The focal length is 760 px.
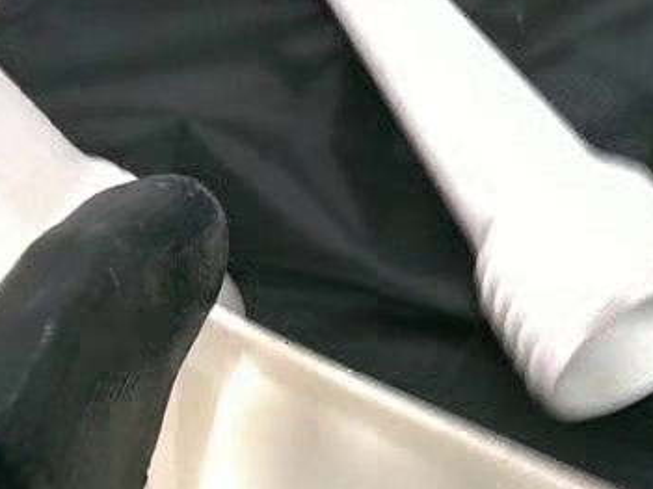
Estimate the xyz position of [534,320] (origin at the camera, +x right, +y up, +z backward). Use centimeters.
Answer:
(4.3, -1.6, -15.3)

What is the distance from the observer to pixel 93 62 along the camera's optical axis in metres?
0.300

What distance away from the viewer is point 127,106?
275 mm

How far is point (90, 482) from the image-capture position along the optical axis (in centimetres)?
7.0

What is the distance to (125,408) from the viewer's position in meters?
0.076

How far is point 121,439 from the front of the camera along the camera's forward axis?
7.6cm

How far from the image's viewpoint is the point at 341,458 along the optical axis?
0.170m

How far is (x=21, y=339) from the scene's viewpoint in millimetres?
65

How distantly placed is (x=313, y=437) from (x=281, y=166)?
0.282ft

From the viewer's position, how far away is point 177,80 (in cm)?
27.1

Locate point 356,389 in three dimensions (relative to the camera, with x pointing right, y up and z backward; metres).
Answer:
(0.007, -0.031, -0.168)

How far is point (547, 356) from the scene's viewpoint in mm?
149

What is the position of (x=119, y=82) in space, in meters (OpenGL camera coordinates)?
(-0.077, 0.061, -0.285)
